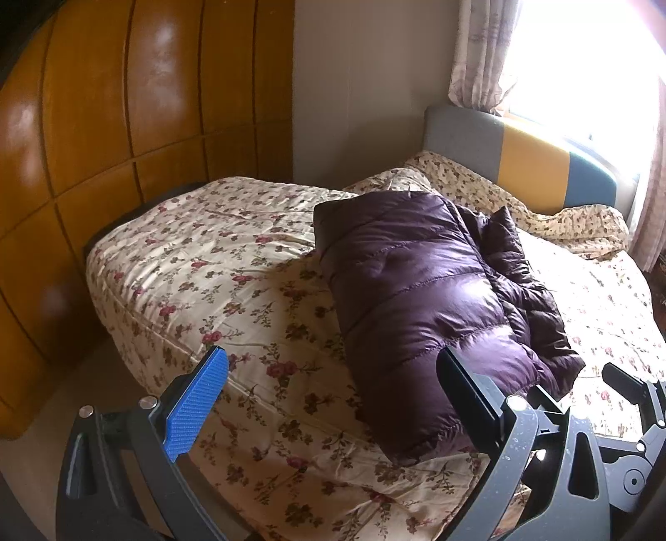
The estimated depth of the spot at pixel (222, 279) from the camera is 0.377 m.
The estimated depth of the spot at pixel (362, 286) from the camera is 0.245 m.
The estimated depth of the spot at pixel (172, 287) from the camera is 0.354 m.
